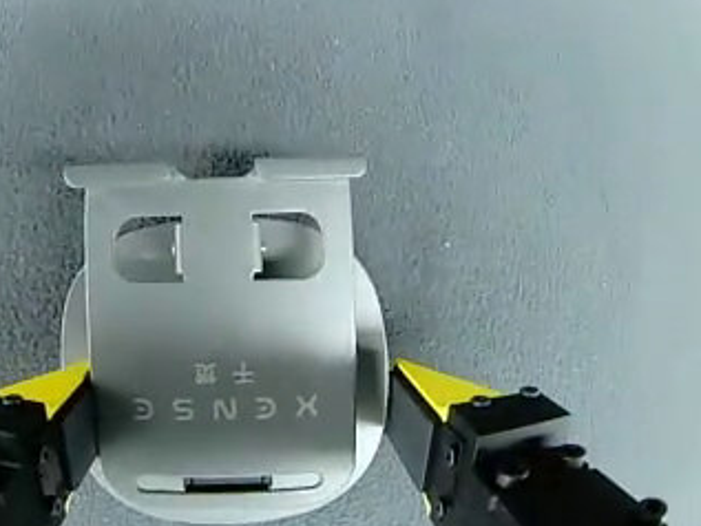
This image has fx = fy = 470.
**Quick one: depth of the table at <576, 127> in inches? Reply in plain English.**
The table at <576, 127> has a depth from the camera of 5.4 inches.

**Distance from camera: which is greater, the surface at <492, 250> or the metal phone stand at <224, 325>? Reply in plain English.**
Of the surface at <492, 250> and the metal phone stand at <224, 325>, the one with the larger depth is the surface at <492, 250>.

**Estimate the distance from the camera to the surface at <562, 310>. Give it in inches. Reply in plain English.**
From the lens, the surface at <562, 310> is about 5.3 inches away.

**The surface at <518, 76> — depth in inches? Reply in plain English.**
The surface at <518, 76> has a depth from the camera of 5.1 inches.

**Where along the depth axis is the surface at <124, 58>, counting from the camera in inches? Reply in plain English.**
From the viewpoint of this photo, the surface at <124, 58> is 4.1 inches away.

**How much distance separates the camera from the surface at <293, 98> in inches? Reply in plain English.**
The depth of the surface at <293, 98> is 4.5 inches.

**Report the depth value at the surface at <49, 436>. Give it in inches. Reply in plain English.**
The distance from the camera to the surface at <49, 436> is 2.6 inches.

